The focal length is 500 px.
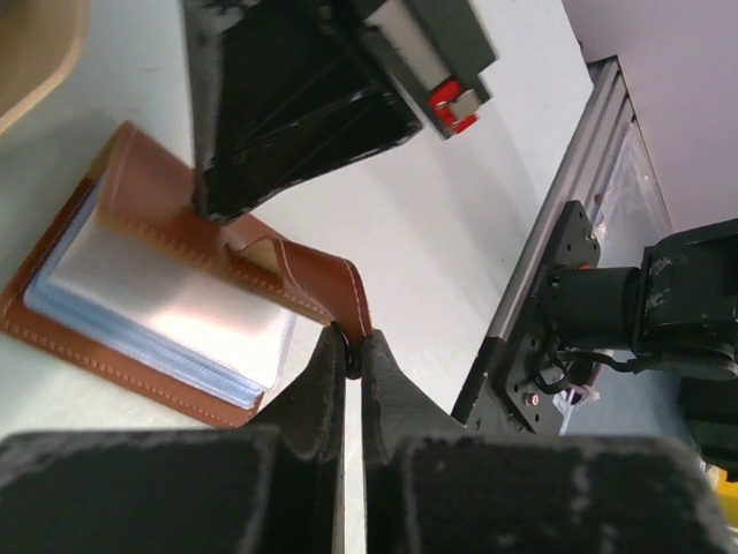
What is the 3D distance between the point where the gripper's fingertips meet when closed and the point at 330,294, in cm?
1.8

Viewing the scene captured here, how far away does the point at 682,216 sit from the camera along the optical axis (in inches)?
25.80

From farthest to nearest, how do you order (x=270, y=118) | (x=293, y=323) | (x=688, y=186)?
(x=688, y=186), (x=293, y=323), (x=270, y=118)

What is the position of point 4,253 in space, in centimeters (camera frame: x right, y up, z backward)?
(-11.7, 0.8, -15.5)

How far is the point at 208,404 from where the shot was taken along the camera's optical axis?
0.652 feet

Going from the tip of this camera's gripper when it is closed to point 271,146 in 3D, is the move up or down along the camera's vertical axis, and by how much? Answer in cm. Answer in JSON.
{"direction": "up", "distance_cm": 5.8}

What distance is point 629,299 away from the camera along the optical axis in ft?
1.144

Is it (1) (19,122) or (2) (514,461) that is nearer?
(2) (514,461)

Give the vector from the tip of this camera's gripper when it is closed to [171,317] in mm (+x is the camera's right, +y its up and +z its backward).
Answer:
(-70, 3, -34)

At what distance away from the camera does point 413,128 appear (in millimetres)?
142

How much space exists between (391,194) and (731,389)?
57.6 centimetres

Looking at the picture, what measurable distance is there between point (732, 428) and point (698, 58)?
17.53 inches

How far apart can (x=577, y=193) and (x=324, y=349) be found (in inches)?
15.81

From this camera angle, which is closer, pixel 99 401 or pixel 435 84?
pixel 435 84

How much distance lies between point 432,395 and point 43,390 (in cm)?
20.9

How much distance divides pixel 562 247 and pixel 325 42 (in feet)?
1.098

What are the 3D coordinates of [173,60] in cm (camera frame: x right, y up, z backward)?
(-7.9, 8.7, -19.7)

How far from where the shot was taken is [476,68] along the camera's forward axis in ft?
0.381

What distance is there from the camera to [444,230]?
0.319m

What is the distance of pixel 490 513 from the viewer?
3.0cm

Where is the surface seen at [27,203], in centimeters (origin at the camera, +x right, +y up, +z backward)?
(-11.3, 2.4, -16.0)

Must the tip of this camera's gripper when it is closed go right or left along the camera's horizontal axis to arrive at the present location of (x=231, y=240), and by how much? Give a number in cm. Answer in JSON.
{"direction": "left", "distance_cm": 4.3}

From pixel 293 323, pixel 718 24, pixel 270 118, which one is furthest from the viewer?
pixel 718 24

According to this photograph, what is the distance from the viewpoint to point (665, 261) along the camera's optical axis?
1.079 feet

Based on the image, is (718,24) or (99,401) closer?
(99,401)

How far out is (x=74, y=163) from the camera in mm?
171

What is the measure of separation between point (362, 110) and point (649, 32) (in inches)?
20.03
